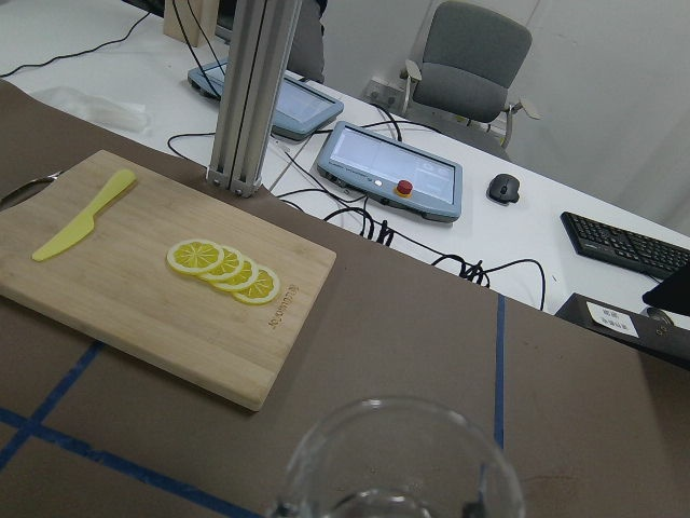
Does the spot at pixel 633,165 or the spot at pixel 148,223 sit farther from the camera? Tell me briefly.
Looks like the spot at pixel 633,165.
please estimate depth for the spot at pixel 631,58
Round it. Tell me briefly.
Estimated at 2.2 m.
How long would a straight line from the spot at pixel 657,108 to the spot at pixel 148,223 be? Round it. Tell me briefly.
Somewhere around 2.5 m.
